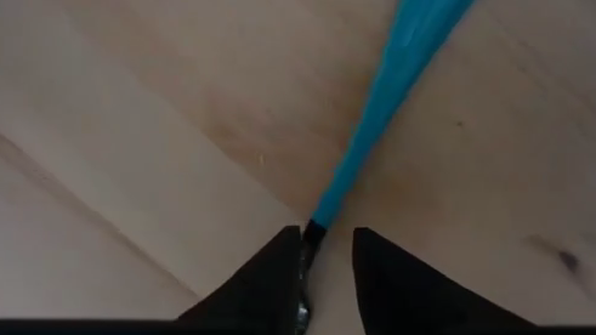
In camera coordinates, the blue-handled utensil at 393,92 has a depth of 11.5 cm.
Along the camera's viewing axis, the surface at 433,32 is 11.0 cm out.
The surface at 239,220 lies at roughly 13.1 cm from the camera.
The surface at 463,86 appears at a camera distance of 11.4 cm.
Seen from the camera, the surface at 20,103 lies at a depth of 13.0 cm.
